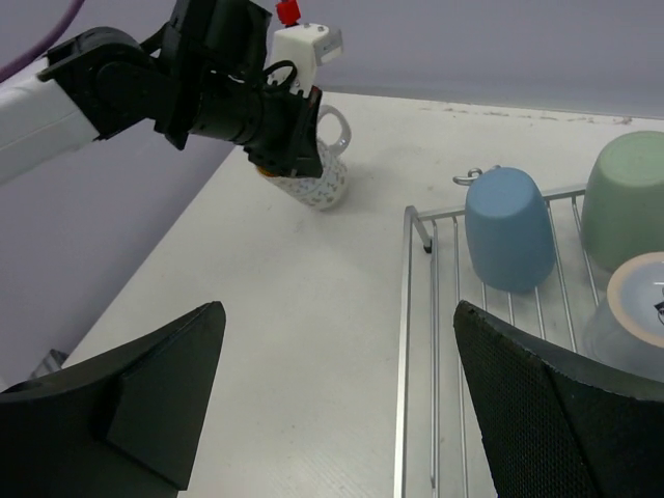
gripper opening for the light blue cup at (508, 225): 7 cm
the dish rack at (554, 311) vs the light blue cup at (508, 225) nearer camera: the light blue cup
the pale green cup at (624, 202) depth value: 29 cm
